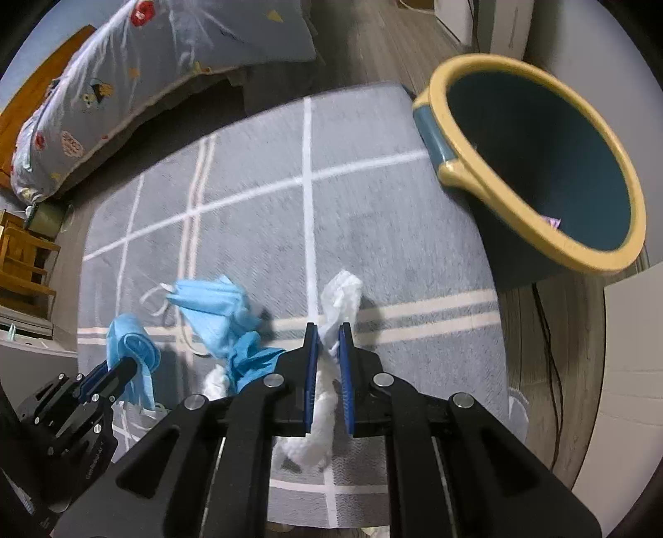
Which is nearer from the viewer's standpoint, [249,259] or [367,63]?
[249,259]

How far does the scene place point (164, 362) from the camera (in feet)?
0.637

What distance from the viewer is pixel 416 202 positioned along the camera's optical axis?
0.174 metres

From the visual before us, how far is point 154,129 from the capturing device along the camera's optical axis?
735 millimetres

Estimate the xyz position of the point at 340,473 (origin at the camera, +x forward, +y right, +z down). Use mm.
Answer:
(136, 9, 141)

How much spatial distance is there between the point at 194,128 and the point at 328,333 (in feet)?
2.731

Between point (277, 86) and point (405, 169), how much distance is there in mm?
537

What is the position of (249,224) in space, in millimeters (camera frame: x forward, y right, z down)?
(207, -67, -40)

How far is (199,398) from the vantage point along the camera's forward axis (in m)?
0.065

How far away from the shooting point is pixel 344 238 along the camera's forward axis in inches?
7.16

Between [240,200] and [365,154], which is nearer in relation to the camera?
[365,154]

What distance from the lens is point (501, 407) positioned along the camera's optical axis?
0.123 metres

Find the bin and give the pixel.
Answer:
[539, 166]

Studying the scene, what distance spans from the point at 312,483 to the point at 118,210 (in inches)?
16.14

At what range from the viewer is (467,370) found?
0.137 meters

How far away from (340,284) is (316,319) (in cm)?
3.7

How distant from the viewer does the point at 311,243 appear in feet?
0.616

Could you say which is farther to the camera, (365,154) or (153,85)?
(153,85)
